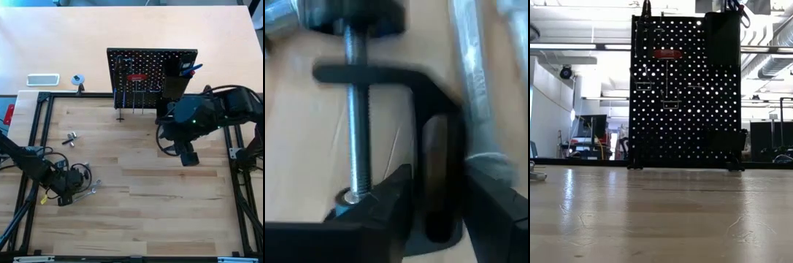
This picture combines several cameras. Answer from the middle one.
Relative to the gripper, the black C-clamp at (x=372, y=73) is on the left.
